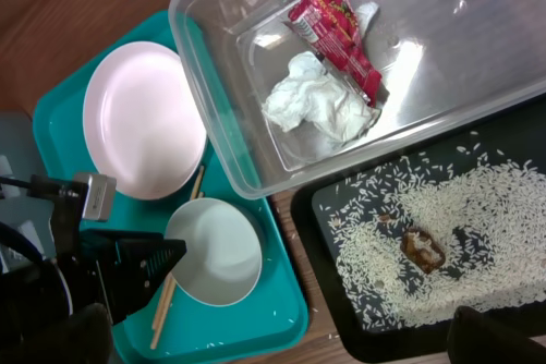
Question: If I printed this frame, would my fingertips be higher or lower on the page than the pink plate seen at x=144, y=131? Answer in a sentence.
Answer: The fingertips are lower in the frame.

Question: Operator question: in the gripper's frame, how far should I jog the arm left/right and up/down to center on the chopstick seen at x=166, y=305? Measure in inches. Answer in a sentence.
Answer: In the gripper's own frame, pointing the fingers straight at the chopstick seen at x=166, y=305 calls for a shift of 5.9 in left and 10.2 in down.

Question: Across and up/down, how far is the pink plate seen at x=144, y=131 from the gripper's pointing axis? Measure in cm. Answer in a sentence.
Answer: The alignment correction needed for the pink plate seen at x=144, y=131 in the gripper's own frame is 17.1 cm left and 4.1 cm down.

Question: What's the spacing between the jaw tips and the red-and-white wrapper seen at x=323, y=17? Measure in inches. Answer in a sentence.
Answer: The distance separating the red-and-white wrapper seen at x=323, y=17 from the fingertips is 12.0 in.

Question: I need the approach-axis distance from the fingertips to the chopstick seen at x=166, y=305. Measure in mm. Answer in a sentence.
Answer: In the pointing direction, the distance still to close between the jaws and the chopstick seen at x=166, y=305 is 293 mm.

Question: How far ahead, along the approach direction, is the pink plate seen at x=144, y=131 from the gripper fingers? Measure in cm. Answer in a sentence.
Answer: The remaining forward travel before the fingers are even with the pink plate seen at x=144, y=131 is 36.5 cm.

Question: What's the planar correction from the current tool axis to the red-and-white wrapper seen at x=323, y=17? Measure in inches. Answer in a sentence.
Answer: The alignment correction needed for the red-and-white wrapper seen at x=323, y=17 in the gripper's frame is 1.6 in right and 3.3 in up.

